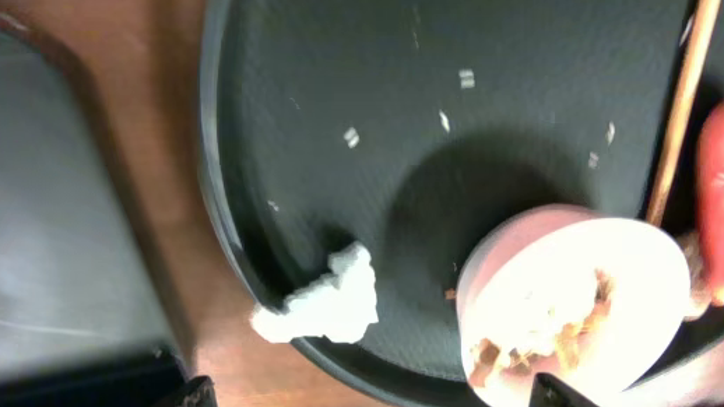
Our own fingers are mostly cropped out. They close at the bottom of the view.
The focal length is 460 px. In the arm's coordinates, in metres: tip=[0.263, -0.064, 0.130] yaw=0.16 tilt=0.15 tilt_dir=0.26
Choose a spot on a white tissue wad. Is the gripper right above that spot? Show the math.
White tissue wad: at (330, 308)
Going straight down, the gripper lands at: (333, 185)
Offset right in the image ≈ -0.005 m
Offset up in the image ≈ -0.055 m
Image right, in the arm's axes = (cos(yaw), sin(yaw)) = (cos(0.16), sin(0.16)) = (0.987, 0.159)
Image up, in the arm's axes = (-sin(yaw), cos(yaw)) = (-0.159, 0.987)
Move = offset right * image right + offset up * image up = -0.005 * (0.987, 0.159) + (-0.055) * (-0.159, 0.987) = (0.004, -0.055) m
Target = tip + move = (0.263, -0.064) + (0.004, -0.055) = (0.267, -0.119) m
Distance to move = sqrt(0.004^2 + (-0.055)^2) = 0.055 m
Lined up (within 0.02 m)? 0.055 >= 0.02, so no
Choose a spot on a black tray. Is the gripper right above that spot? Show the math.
Black tray: at (334, 58)
Going straight down, the gripper lands at: (333, 185)
Offset right in the image ≈ 0.001 m
Offset up in the image ≈ 0.059 m
Image right, in the arm's axes = (cos(yaw), sin(yaw)) = (cos(0.16), sin(0.16)) = (0.987, 0.159)
Image up, in the arm's axes = (-sin(yaw), cos(yaw)) = (-0.159, 0.987)
Move = offset right * image right + offset up * image up = 0.001 * (0.987, 0.159) + 0.059 * (-0.159, 0.987) = (-0.008, 0.058) m
Target = tip + move = (0.263, -0.064) + (-0.008, 0.058) = (0.255, -0.006) m
Distance to move = sqrt((-0.008)^2 + 0.058^2) = 0.059 m
Lined up (within 0.02 m)? 0.059 >= 0.02, so no
